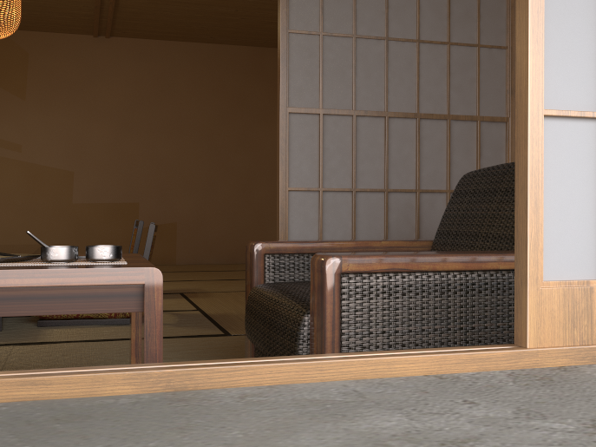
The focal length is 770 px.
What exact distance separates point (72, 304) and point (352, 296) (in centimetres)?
61

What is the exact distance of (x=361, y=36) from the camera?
2.93m

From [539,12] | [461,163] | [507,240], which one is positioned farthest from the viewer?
[461,163]

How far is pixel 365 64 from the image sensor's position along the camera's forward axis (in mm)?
3614

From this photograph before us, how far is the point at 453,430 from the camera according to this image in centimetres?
89

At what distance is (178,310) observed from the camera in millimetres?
4793

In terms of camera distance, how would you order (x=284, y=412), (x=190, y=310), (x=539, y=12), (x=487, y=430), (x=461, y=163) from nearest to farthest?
(x=487, y=430)
(x=284, y=412)
(x=539, y=12)
(x=461, y=163)
(x=190, y=310)

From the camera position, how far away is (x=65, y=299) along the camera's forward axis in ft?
5.52

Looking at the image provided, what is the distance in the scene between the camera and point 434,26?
3868 millimetres

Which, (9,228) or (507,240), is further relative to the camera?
(9,228)

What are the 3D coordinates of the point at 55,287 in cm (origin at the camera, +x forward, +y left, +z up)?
(168, 52, -14)

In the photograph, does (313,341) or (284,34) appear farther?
(284,34)

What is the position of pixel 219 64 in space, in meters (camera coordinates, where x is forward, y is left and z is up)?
(8.75, 0.89, 1.81)

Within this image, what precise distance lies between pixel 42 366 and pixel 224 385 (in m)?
2.21

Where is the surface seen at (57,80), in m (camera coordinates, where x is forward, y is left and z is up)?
(8.29, 2.57, 1.53)

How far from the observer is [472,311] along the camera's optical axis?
1777 millimetres

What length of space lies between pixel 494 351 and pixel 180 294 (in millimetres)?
4598

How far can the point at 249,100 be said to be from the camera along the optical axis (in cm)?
885

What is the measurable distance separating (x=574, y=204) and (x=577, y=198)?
0.04 metres

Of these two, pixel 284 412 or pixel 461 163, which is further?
pixel 461 163

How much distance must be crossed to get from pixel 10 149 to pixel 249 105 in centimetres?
261

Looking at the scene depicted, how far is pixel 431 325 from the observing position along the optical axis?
68.9 inches

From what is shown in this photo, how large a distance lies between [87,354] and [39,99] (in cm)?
555
